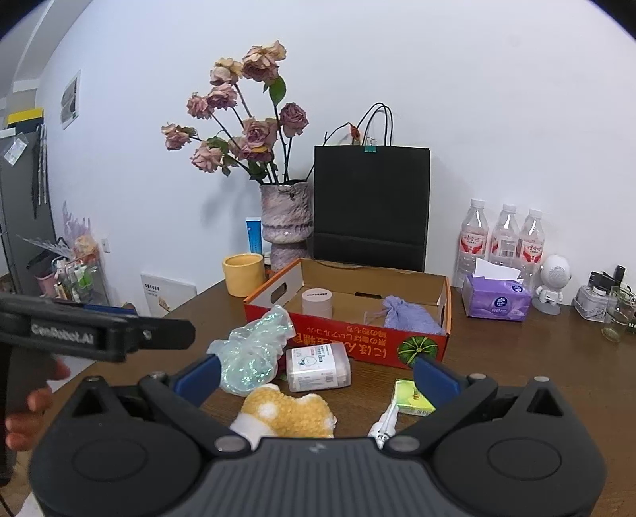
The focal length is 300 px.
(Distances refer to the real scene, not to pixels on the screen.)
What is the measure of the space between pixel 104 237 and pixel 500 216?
72.04 inches

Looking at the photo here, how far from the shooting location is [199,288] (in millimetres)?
1116

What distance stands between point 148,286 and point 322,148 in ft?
3.664

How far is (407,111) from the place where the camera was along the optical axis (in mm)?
579

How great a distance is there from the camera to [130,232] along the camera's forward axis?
3.966 feet

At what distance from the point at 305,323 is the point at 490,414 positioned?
0.381m

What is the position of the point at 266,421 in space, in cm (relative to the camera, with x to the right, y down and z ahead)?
(-5.4, 13.9, 28.2)

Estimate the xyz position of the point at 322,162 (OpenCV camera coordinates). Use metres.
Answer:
(0.010, -0.271, 0.604)

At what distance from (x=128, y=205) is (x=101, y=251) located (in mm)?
529

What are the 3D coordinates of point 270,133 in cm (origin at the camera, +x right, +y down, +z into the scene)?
(-9.9, -31.8, 54.8)

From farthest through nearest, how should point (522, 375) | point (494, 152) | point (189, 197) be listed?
point (189, 197), point (494, 152), point (522, 375)

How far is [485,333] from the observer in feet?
1.610

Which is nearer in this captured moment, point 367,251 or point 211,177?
point 367,251

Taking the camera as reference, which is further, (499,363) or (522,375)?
(499,363)

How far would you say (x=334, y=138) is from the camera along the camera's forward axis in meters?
0.678

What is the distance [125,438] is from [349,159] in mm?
617

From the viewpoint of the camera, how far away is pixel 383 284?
61.7cm

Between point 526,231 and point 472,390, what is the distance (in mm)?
644

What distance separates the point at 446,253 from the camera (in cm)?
68.0

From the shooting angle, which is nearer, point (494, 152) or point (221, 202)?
point (494, 152)

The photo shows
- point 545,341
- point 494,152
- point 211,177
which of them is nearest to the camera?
point 545,341

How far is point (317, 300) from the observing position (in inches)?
20.68

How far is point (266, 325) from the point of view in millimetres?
398
